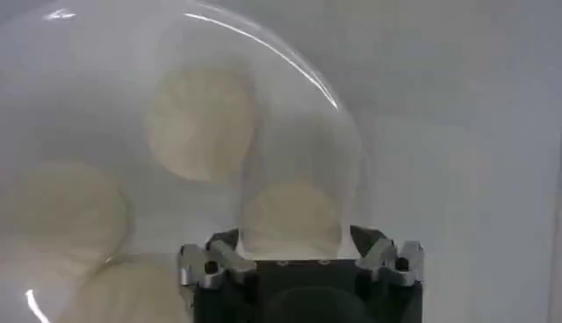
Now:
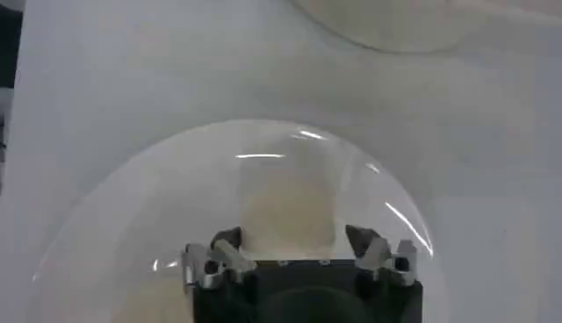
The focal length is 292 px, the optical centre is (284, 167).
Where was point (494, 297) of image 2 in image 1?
[425, 216]
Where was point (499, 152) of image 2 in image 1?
[442, 67]
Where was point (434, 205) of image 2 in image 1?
[368, 115]
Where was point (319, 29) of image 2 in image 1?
out of view
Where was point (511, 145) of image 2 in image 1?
[456, 61]
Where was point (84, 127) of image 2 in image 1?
out of view
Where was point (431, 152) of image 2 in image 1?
[369, 59]
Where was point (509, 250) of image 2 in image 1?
[445, 170]
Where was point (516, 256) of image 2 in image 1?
[451, 176]
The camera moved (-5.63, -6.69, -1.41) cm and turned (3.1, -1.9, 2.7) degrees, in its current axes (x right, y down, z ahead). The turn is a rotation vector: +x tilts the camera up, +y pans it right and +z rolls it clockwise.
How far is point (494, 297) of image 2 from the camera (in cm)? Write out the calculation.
Match in image 1: (425, 216)
Lens distortion: small
With the camera's turn undone = (425, 216) rotated by (-3.1, 1.9, -2.7) degrees = (441, 226)
Disparity in y = 226 - 297 = -71 px
Pixels from centre = 226 - 167 = 59 px
Depth = (focal length * move down - pixels from centre * move ahead) / disparity = (292 * (-6.69) - 59 * (-1.41)) / (-71) = (-1953.48 - (-83.19)) / (-71) = -1870.29 / (-71) = 26.3 cm
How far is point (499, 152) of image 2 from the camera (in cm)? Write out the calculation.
Match in image 1: (442, 67)
Lens distortion: small
With the camera's turn undone = (442, 67) rotated by (-3.1, 1.9, -2.7) degrees = (447, 75)
Disparity in y = 75 - 152 = -77 px
Pixels from centre = 75 - 167 = -92 px
Depth = (focal length * move down - pixels from centre * move ahead) / disparity = (292 * (-6.69) - (-92) * (-1.41)) / (-77) = (-1953.48 - 129.72) / (-77) = -2083.2 / (-77) = 27.1 cm
